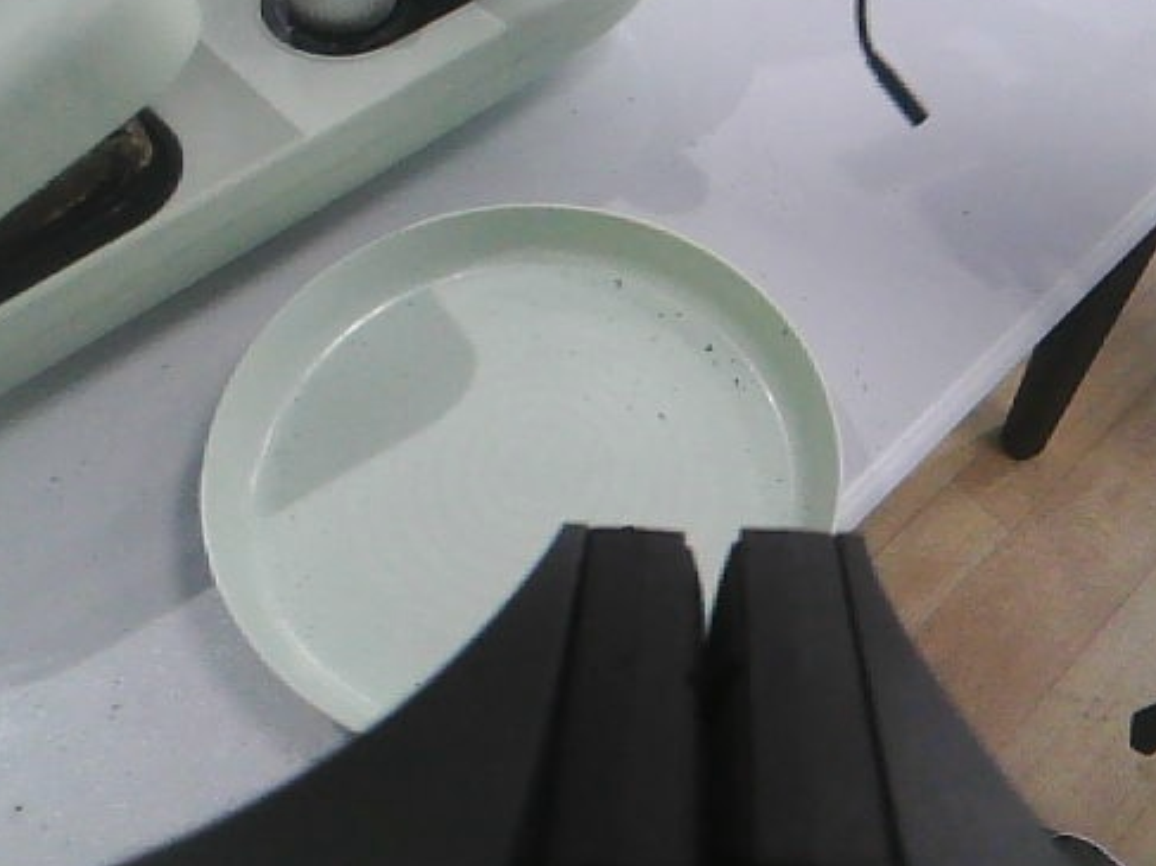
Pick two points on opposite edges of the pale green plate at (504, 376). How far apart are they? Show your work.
Physical span ~ 18.2 cm
Edges: (206, 547), (784, 323)
Apparent span = sqrt((784 - 206)**2 + (547 - 323)**2) = 620 px
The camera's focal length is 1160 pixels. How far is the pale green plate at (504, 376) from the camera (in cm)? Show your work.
Depth = focal length * physical span / apparent span = 1160 * 18.2 / 620 = 34.1 cm
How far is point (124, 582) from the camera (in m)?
0.329
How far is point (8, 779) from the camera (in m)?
0.298
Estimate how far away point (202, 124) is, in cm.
35.1
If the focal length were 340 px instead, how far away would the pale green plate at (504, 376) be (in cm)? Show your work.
Depth = focal length * physical span / apparent span = 340 * 18.2 / 620 = 10.0 cm
